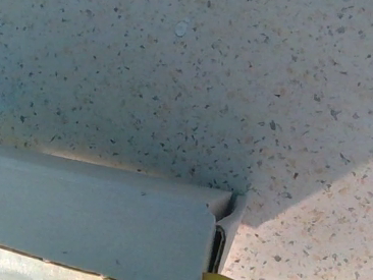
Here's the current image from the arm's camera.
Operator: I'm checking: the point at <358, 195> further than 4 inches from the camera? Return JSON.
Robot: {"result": true}
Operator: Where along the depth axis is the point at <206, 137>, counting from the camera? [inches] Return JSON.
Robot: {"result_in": 8.8}
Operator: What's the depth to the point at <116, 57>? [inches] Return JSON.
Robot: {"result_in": 9.1}
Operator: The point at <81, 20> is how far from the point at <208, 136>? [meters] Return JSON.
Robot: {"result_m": 0.101}
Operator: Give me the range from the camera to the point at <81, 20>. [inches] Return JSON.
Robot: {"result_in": 9.3}
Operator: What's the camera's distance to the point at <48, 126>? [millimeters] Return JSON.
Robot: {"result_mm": 250}
